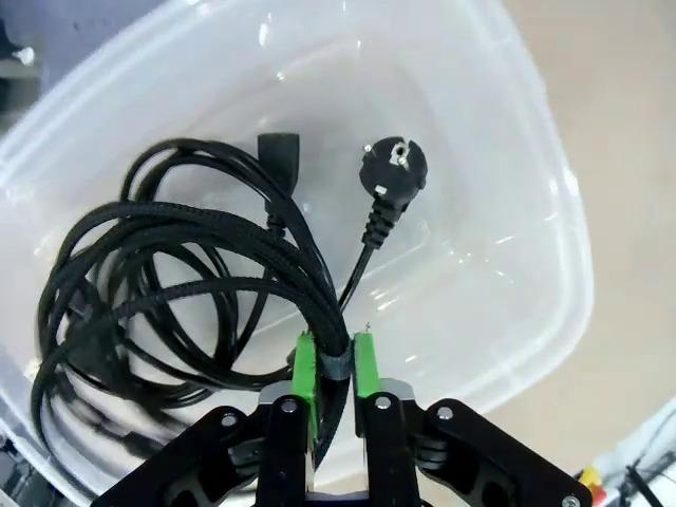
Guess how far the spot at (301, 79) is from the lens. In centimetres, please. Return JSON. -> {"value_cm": 20.8}
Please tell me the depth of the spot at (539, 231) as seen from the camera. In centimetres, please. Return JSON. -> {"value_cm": 23.2}
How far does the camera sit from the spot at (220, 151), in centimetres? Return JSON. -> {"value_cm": 19.4}
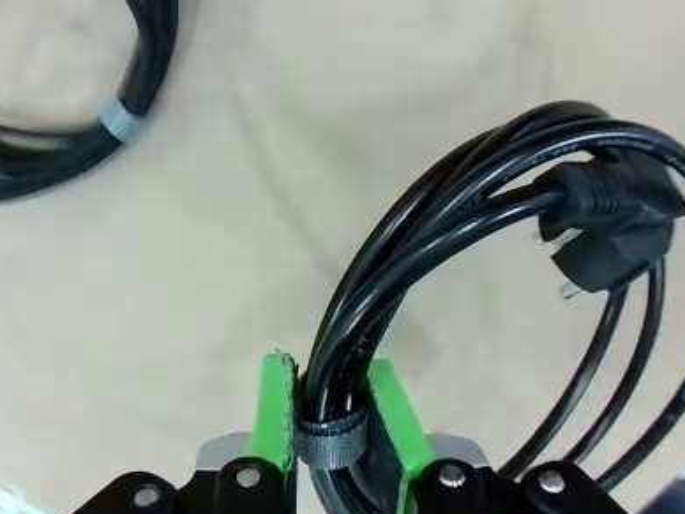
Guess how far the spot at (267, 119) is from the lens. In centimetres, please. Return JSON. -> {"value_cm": 25.1}
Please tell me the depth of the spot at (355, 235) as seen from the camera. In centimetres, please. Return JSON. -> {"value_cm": 27.6}
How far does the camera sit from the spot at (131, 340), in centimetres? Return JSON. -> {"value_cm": 28.5}
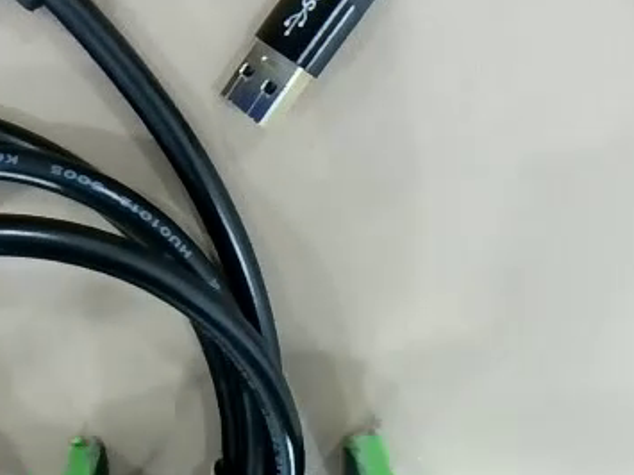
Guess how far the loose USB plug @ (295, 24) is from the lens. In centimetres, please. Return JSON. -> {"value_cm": 10.6}
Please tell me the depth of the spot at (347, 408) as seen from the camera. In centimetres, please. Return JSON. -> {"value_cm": 14.4}
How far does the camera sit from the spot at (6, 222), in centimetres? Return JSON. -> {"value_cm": 9.0}
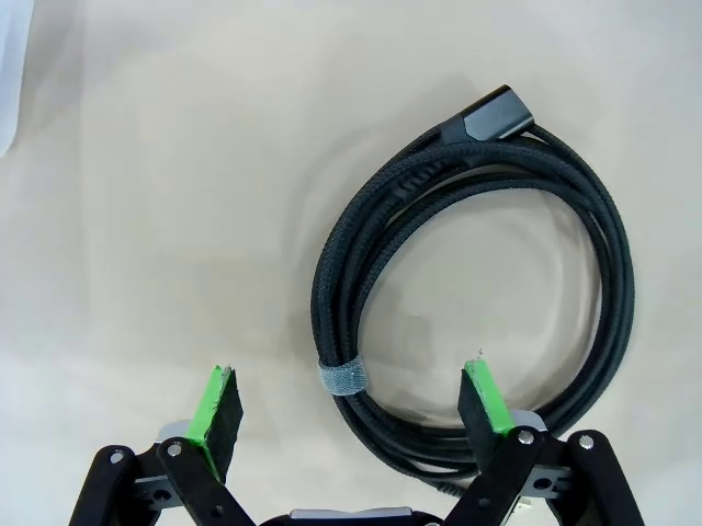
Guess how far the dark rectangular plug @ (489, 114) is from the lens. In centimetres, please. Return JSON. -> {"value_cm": 12.6}
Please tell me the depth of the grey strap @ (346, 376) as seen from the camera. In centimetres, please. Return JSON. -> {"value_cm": 14.6}
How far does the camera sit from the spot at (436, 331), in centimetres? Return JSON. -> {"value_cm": 15.7}
